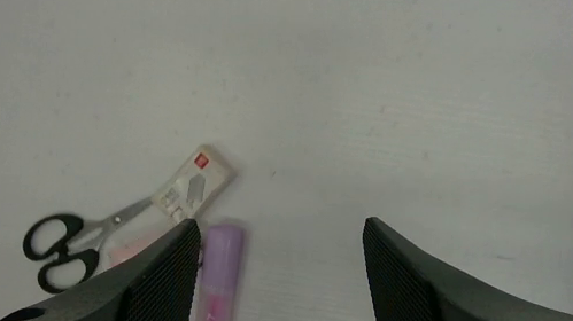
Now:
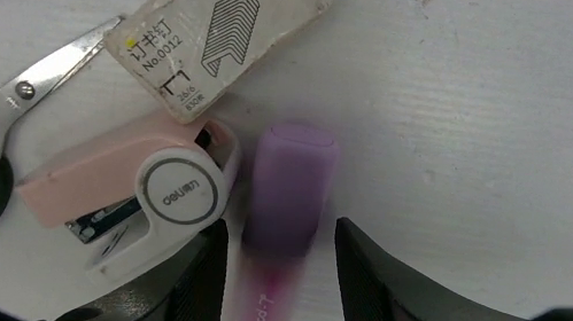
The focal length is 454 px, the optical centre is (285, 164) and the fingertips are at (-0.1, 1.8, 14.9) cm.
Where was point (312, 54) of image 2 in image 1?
[232, 195]
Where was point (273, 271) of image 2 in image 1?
[215, 297]
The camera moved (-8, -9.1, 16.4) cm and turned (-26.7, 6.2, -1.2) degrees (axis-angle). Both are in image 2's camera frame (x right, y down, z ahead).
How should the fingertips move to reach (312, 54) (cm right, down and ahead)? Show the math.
In image 1: (232, 195)
Lens distortion: small
Corrected for the turn = (232, 195) rotated by (26.7, -6.2, 1.2) degrees = (175, -31)
Parallax in x = 175 - 312 = -137 px
Pixels from centre = 175 - 285 = -110 px
Depth = (focal length * move right - pixels from centre * move ahead) / parallax = (454 * (-8) - (-110) * 16.4) / (-137) = (-3632 - (-1804)) / (-137) = -1828 / (-137) = 13.3 cm
Right of the camera = (x - centre x) * depth / focal length = (312 - 285) * 13.3 / 454 = 0.8 cm
Down from the camera = (y - centre y) * depth / focal length = (54 - 164) * 13.3 / 454 = -3.2 cm
Offset = (right, down, depth) - fingertips = (0.8, -3.2, 13.3) - (-0.1, 1.8, 14.9) = (0.9, -5.0, -1.6) cm
Between the fingers? no
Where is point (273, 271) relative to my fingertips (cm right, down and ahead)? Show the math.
In image 1: (215, 297)
Lens distortion: small
Corrected for the turn = (215, 297) rotated by (26.7, -6.2, 1.2) degrees = (165, 79)
Parallax in y = 79 - 271 = -192 px
Pixels from centre = 79 - 164 = -85 px
Depth = (focal length * move down - pixels from centre * move ahead) / parallax = (454 * (-9.1) - (-85) * 16.4) / (-192) = (-4131.4 - (-1394)) / (-192) = -2737.4 / (-192) = 14.3 cm
Right of the camera = (x - centre x) * depth / focal length = (273 - 285) * 14.3 / 454 = -0.4 cm
Down from the camera = (y - centre y) * depth / focal length = (271 - 164) * 14.3 / 454 = 3.4 cm
Offset = (right, down, depth) - fingertips = (-0.4, 3.4, 14.3) - (-0.1, 1.8, 14.9) = (-0.3, 1.6, -0.6) cm
Between the fingers? yes
